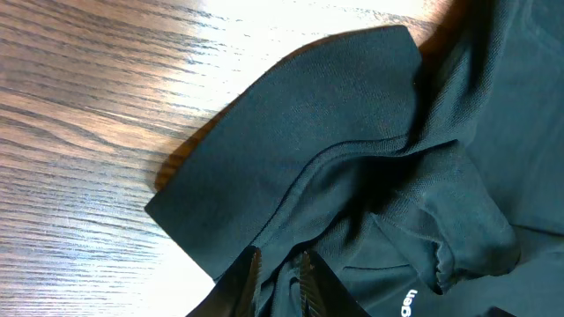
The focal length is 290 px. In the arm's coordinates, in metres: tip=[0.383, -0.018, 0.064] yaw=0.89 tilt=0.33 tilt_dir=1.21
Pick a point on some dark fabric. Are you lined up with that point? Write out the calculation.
Dark fabric: at (374, 161)
Spot straight below the gripper: (244, 183)
Offset right in the image ≈ 0.072 m
Offset up in the image ≈ 0.008 m
Image right, in the arm's axes = (cos(yaw), sin(yaw)) = (cos(0.89), sin(0.89)) = (0.629, 0.777)
Image up, in the arm's axes = (-sin(yaw), cos(yaw)) = (-0.777, 0.629)
Move = offset right · image right + offset up · image up = 0.072 · (0.629, 0.777) + 0.008 · (-0.777, 0.629) = (0.039, 0.061) m
New position = tip + move = (0.383, -0.018) + (0.039, 0.061) = (0.422, 0.043) m
Length of the move = √(0.039² + 0.061²) = 0.072 m
Lined up (within 0.02 m)? 0.072 ≥ 0.02, so no
